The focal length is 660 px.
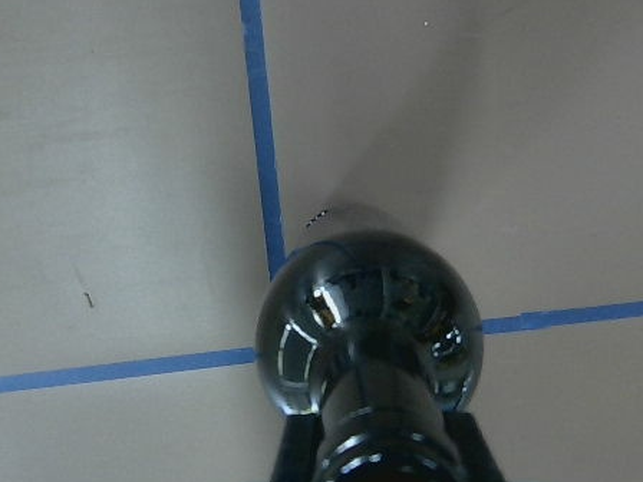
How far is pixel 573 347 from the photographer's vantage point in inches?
15.72

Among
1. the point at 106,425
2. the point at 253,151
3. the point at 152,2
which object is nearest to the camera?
the point at 152,2

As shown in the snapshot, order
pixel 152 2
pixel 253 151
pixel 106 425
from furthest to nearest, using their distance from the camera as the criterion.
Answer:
pixel 106 425 → pixel 253 151 → pixel 152 2

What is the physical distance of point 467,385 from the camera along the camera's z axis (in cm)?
21.1

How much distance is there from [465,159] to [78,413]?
261 millimetres

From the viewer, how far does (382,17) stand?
330 millimetres

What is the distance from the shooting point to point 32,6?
315 mm

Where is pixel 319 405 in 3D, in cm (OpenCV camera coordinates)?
(-0.1, 4.4, 18.1)

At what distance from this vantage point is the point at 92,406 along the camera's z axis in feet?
1.262

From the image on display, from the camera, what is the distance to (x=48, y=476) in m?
0.397

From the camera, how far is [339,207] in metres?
0.359

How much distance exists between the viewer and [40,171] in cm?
34.0

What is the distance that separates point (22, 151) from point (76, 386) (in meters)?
0.136

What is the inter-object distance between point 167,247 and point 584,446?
0.286 m

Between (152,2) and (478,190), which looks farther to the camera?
(478,190)

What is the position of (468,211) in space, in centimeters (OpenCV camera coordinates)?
(8.1, -1.6, 36.6)

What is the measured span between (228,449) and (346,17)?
256 mm

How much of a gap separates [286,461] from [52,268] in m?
0.261

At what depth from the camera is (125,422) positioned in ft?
1.278

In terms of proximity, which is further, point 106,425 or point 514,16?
point 106,425

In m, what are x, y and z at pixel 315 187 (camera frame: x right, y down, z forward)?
(-0.003, -0.029, 0.355)

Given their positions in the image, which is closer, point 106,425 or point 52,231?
point 52,231

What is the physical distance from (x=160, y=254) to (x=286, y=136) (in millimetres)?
93
